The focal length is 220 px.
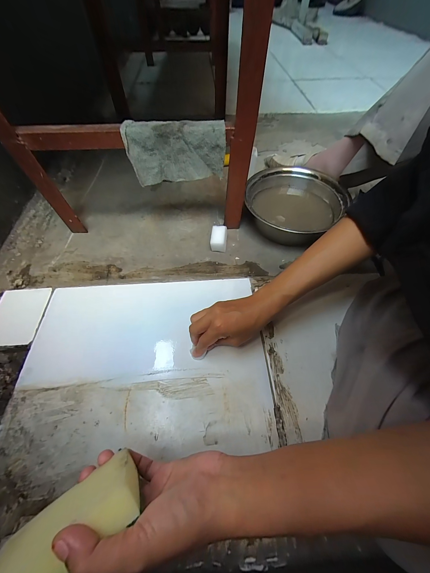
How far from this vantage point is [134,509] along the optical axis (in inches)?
6.28

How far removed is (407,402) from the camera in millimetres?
227

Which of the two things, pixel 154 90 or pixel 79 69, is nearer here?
pixel 79 69

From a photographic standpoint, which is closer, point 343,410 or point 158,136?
point 343,410

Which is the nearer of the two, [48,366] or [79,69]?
[48,366]

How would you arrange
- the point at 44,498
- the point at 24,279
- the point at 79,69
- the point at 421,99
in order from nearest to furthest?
the point at 44,498
the point at 421,99
the point at 24,279
the point at 79,69

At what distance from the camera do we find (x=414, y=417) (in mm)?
216

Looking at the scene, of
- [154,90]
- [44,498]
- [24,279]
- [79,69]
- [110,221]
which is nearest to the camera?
[44,498]

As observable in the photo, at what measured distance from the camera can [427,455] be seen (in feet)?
0.565

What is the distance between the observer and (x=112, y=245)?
1.646ft

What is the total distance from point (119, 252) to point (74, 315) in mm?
162

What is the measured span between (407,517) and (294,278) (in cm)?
24.7

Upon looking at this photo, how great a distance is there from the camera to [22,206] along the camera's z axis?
58.1cm

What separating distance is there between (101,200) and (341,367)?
2.176 ft

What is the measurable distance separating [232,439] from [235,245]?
1.212 feet

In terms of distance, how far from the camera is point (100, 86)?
774 millimetres

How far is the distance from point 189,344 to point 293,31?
8.064ft

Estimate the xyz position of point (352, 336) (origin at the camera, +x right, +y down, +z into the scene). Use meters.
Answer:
(0.229, 0.084, 0.365)

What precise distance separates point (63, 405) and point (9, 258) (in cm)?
38.7

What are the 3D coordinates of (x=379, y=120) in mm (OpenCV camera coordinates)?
(299, -302, 399)

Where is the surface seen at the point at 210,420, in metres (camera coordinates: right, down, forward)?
(-0.006, 0.193, 0.317)

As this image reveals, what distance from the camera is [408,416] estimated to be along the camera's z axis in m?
0.219

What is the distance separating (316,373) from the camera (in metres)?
0.354
